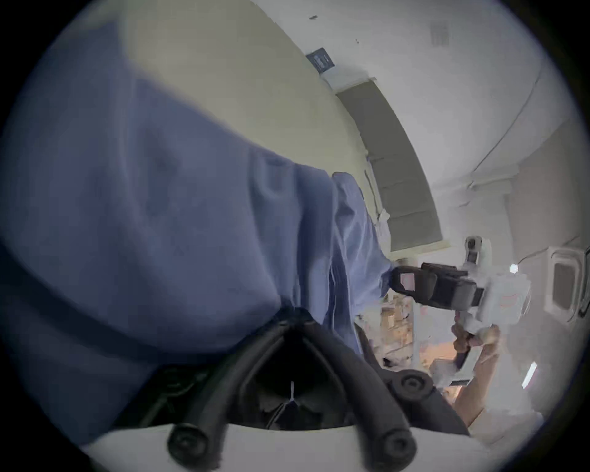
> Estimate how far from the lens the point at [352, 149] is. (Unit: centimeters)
~53.8 centimeters
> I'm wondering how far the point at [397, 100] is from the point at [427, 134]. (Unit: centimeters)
~54.1 centimeters
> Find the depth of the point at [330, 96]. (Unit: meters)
~0.576 meters
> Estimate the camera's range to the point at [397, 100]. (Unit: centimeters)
~103.4 centimeters
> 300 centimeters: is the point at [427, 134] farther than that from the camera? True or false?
False
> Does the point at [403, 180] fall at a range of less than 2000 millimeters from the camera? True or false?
True
